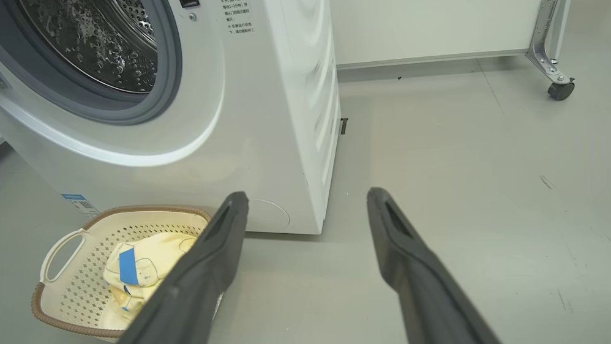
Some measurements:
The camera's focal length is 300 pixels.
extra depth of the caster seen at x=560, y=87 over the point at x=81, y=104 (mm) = 294
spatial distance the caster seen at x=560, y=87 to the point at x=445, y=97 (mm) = 285
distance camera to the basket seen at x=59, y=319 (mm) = 467
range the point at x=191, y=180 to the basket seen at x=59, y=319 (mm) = 285
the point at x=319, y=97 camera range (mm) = 568
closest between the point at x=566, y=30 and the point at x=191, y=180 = point at x=191, y=180
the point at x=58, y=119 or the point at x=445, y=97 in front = point at x=58, y=119
